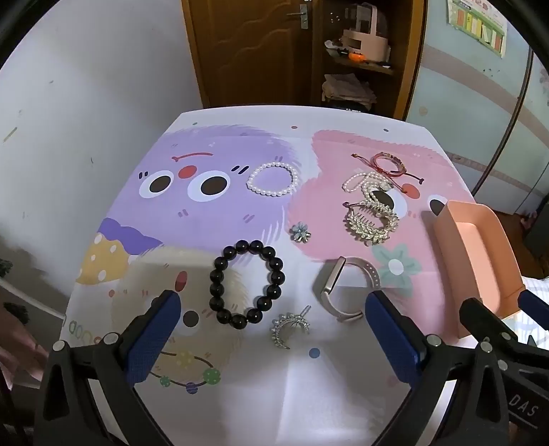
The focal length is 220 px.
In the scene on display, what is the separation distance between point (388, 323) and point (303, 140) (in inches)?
14.40

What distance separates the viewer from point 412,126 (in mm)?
451

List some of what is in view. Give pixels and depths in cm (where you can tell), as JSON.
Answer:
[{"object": "black bead bracelet", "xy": [246, 280]}, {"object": "cartoon-print table cover", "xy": [235, 216], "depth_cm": 27.9}, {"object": "small flower brooch", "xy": [299, 232], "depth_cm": 25.4}, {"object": "pale watch band", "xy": [340, 291]}, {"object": "pearl bracelet", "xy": [272, 179]}, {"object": "pearl strand", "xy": [364, 183]}]

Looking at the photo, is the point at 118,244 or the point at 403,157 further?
the point at 403,157

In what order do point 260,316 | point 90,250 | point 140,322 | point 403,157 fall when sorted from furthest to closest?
point 403,157, point 90,250, point 260,316, point 140,322

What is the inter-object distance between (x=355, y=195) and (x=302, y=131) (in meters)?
0.189

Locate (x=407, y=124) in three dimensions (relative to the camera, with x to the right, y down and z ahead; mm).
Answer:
(344, -256, 452)

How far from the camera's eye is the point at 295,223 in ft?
0.884

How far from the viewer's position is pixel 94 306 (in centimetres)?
19.9

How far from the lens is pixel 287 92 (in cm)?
143.4

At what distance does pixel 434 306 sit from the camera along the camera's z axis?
0.193m

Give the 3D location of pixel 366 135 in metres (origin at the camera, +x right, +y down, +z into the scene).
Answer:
(0.191, -0.183, 0.402)

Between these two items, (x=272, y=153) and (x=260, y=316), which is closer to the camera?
(x=260, y=316)

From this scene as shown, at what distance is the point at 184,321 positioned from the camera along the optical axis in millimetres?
198

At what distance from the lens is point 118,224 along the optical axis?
28.0 centimetres

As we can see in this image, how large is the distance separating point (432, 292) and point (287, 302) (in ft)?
0.580

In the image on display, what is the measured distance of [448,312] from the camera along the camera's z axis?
7.29 inches

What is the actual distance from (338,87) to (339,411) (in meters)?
1.381
